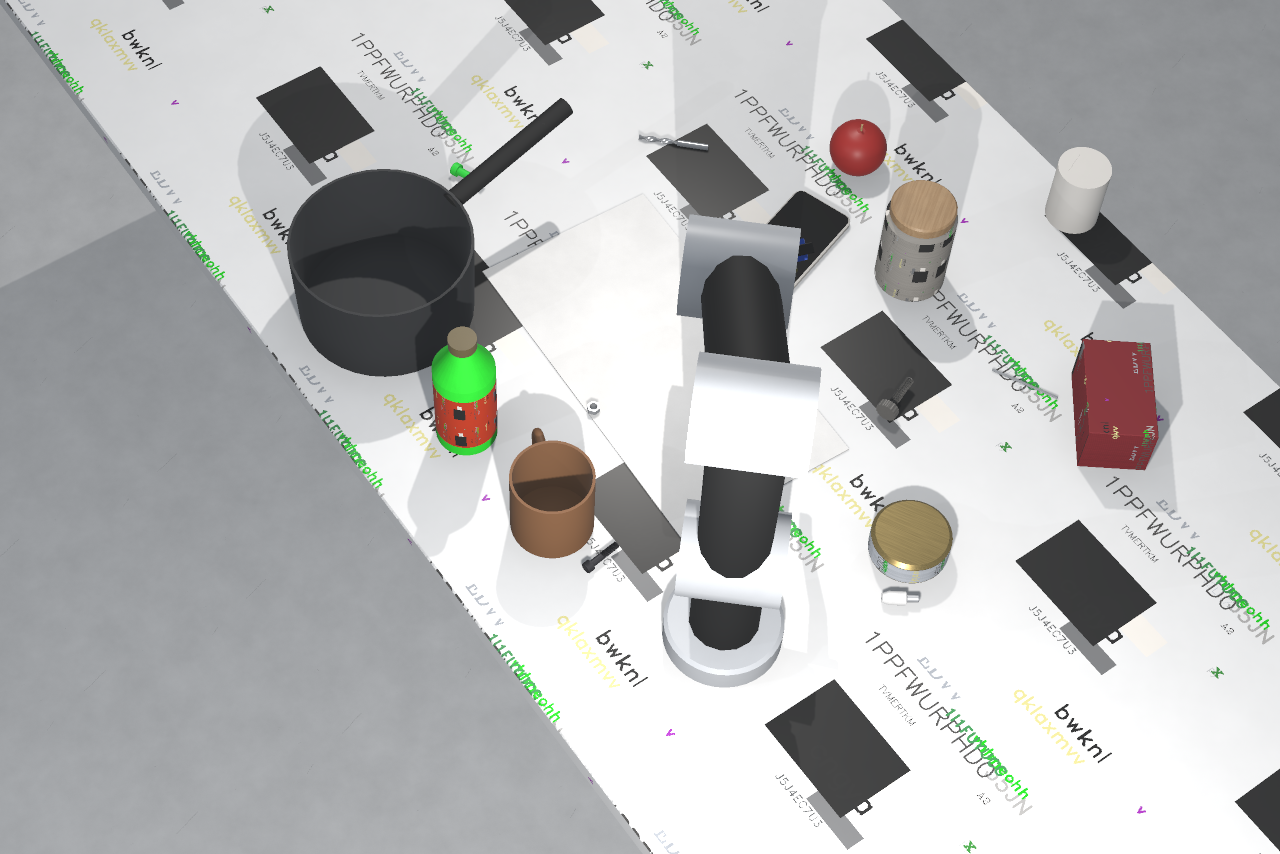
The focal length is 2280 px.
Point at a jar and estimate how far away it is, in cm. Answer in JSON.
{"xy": [916, 240], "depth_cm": 246.7}
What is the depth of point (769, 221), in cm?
260.7
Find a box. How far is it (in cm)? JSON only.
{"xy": [1114, 404], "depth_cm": 241.3}
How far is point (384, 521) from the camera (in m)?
3.257
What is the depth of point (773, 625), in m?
2.290
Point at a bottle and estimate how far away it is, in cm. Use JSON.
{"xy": [465, 394], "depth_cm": 233.2}
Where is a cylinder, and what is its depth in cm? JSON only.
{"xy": [1078, 190], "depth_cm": 255.9}
